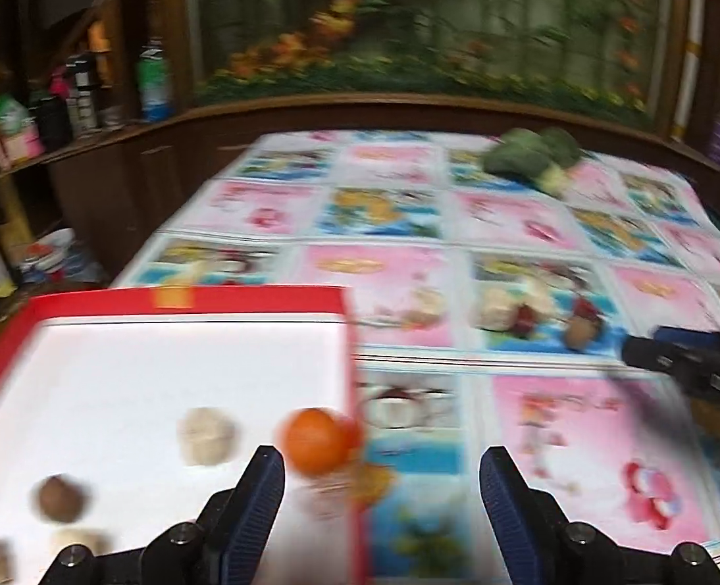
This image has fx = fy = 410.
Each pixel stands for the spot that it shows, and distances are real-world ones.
Euclidean distance the spot at <189, 462> to the spot at <170, 261>: 21.8 centimetres
the spot at <156, 385>/the spot at <160, 204> farther from lens: the spot at <160, 204>
depth difference (the spot at <170, 261> farther than the spot at <189, 462>): 16.5 centimetres
the spot at <320, 140> depth (from camera): 62.7 centimetres
the spot at <354, 451> depth: 16.4 centimetres
the spot at <334, 268> distance from viewpoint: 33.5 centimetres
